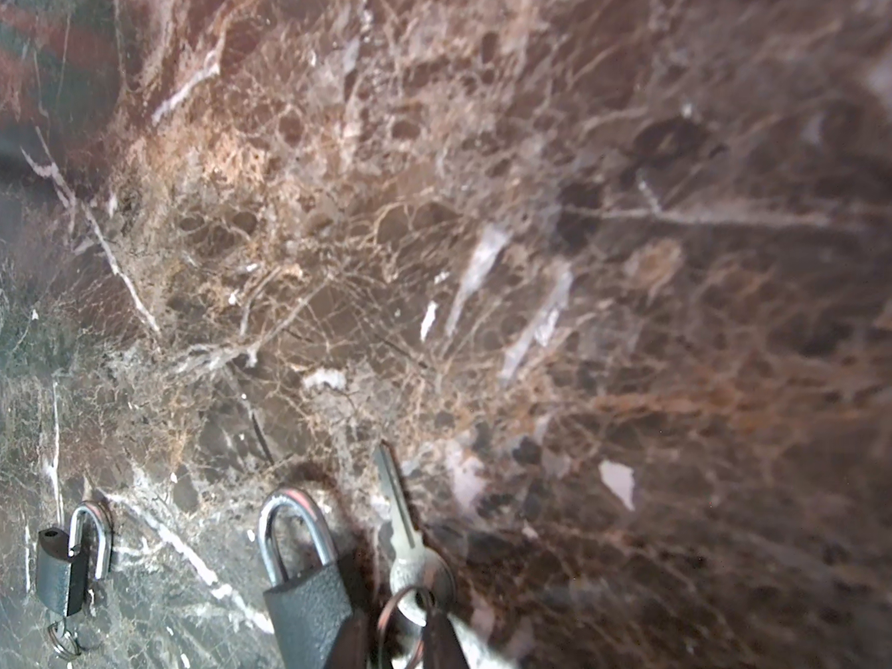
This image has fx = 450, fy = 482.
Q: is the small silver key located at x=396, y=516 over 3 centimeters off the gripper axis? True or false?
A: false
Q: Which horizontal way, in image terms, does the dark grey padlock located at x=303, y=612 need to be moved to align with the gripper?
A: right
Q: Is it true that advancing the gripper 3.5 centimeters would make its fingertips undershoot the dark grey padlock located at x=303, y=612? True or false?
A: false
